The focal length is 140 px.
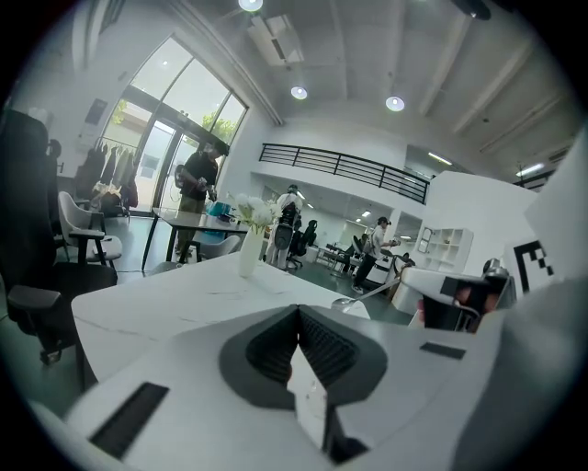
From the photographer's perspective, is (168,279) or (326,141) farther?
(326,141)

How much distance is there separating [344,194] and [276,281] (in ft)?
14.50

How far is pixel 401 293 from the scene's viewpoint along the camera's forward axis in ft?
7.66

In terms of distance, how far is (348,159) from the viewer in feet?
13.07

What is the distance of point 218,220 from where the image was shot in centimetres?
161.4

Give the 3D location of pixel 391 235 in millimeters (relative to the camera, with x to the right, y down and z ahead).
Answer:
(2812, -65, 3505)

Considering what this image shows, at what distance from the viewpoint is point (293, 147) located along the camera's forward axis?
14.865 feet

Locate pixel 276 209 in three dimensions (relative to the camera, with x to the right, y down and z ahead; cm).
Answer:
(-5.8, -9.2, 44.5)

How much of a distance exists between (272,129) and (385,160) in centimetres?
449.5

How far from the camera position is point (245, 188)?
500.2 centimetres

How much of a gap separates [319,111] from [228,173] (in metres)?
4.10

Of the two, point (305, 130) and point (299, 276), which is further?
point (305, 130)

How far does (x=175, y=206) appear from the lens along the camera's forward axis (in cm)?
322.5

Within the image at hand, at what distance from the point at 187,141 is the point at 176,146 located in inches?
14.38

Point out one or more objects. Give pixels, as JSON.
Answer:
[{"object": "spoon", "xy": [345, 302]}]

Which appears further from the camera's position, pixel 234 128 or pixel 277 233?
pixel 234 128

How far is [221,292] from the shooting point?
366 millimetres

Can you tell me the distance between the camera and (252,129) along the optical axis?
13.556 ft
